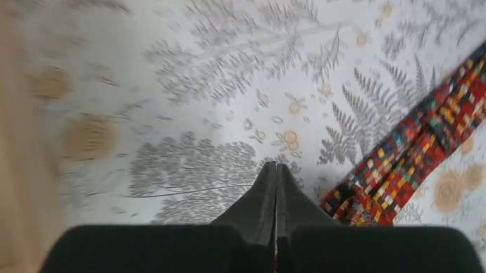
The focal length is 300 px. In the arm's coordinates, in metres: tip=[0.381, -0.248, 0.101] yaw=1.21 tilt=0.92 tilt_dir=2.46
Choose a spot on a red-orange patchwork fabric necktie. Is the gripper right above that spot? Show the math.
Red-orange patchwork fabric necktie: pixel (367, 199)
Going straight down, the gripper lands at: (234, 153)
Offset right in the picture ≈ 0.092 m
Offset up in the picture ≈ -0.035 m
Picture right, in the arm's axes = (cos(yaw), sin(yaw)) = (cos(1.21), sin(1.21)) = (0.353, 0.936)
Picture up, in the arm's axes = (-sin(yaw), cos(yaw)) = (-0.936, 0.353)
Move = offset right * picture right + offset up * picture up = 0.092 * (0.353, 0.936) + (-0.035) * (-0.936, 0.353) = (0.065, 0.074) m
Goal = tip + move = (0.381, -0.248) + (0.065, 0.074) = (0.446, -0.174) m
Distance to move = sqrt(0.065^2 + 0.074^2) = 0.098 m
Lined up (within 0.02 m)? 0.098 >= 0.02, so no
